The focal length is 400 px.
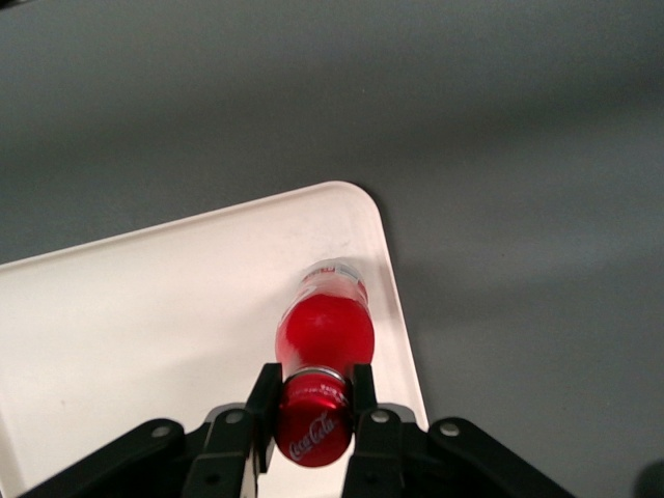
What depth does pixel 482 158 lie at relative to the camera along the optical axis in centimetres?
30.6

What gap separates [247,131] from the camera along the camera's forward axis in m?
0.310

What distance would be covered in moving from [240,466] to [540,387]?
12.06 inches

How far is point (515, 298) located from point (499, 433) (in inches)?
4.52

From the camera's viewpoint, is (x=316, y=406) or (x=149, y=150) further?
(x=149, y=150)

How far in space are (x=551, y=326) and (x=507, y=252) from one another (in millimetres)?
70

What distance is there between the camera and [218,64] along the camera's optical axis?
305 millimetres

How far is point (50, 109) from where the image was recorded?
314 millimetres

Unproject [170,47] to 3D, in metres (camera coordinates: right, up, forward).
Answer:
(-0.128, 0.156, 0.305)

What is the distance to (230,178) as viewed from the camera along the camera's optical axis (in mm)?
315

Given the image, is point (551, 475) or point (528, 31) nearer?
point (528, 31)

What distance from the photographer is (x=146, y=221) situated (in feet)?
1.054

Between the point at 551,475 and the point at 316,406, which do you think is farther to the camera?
the point at 551,475

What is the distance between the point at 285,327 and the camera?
184 mm

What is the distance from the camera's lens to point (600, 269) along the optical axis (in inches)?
12.27

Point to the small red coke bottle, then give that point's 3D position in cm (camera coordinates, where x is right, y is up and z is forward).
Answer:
[323, 332], at (-0.6, -3.6, 17.2)

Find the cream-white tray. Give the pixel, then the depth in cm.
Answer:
(136,323), 32.9 cm

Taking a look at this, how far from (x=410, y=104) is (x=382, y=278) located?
0.136 meters

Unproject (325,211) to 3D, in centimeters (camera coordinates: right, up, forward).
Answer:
(-0.9, 3.0, 31.3)
